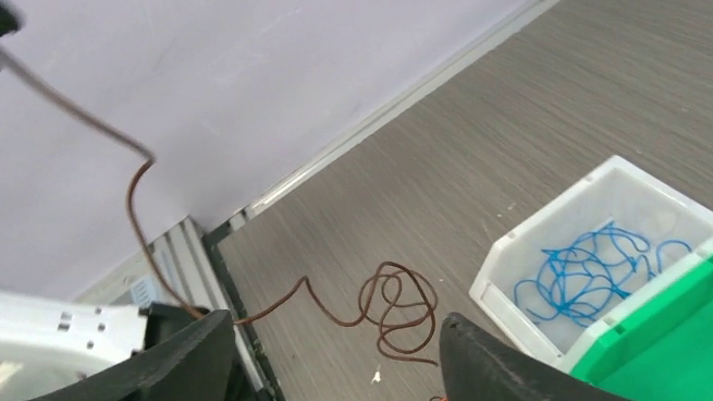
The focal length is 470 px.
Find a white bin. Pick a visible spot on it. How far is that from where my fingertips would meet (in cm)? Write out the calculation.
Where the fingertips would meet: pixel (332, 322), depth ~ 14.9 cm
White bin: pixel (618, 194), depth ~ 43.8 cm
Ahead = object depth - fingertip depth = 43.8 - 14.9 = 28.9 cm
Right of the fingertips ~ 26.2 cm
Down from the fingertips ~ -8.4 cm
Total distance = sqrt(ahead**2 + right**2 + down**2) = sqrt(28.9**2 + 26.2**2 + (-8.4)**2) = 39.9 cm
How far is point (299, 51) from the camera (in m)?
0.659
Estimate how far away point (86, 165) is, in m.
0.630
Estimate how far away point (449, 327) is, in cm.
13.5
